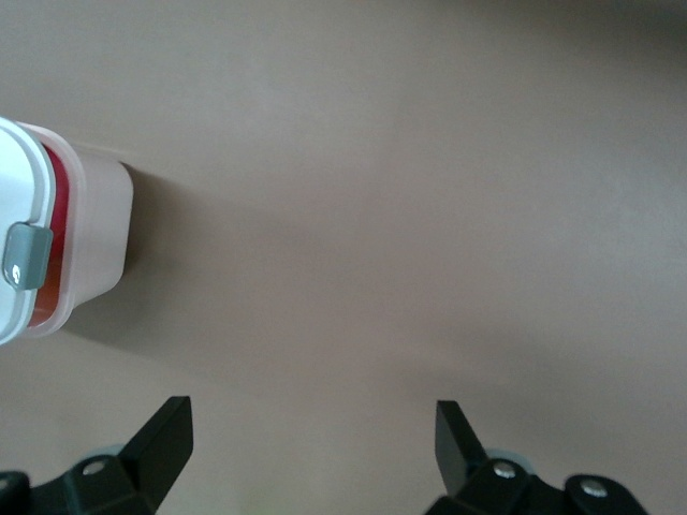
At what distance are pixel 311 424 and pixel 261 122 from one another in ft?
1.33

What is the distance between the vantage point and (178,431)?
140 mm

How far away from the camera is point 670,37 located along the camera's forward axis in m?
0.46

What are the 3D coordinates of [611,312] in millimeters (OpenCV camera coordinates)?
(328, 66, 510)

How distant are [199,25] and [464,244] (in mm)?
421

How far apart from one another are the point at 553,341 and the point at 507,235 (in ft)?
0.49

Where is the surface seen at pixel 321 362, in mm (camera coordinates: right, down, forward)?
(-33, 138, 557)

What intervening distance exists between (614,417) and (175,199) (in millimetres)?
635

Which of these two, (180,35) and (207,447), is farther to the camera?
(207,447)

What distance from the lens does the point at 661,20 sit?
0.45 metres

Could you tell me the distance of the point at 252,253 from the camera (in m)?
0.54

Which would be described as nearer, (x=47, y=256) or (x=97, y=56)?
(x=47, y=256)

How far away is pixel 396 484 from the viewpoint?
575mm

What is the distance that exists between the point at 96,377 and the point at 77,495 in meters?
0.59

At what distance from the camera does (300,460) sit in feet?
1.92

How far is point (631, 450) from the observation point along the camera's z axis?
1.751 feet

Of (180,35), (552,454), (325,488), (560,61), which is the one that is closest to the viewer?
(560,61)

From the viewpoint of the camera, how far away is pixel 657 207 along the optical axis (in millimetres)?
485

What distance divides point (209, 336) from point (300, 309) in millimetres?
133

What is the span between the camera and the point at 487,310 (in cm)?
52.5

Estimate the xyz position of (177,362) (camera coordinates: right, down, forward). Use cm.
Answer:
(-23.6, 14.4, 57.8)

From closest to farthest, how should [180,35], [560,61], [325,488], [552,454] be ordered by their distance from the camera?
[560,61], [180,35], [552,454], [325,488]

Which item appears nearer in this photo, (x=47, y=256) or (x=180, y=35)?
(x=47, y=256)
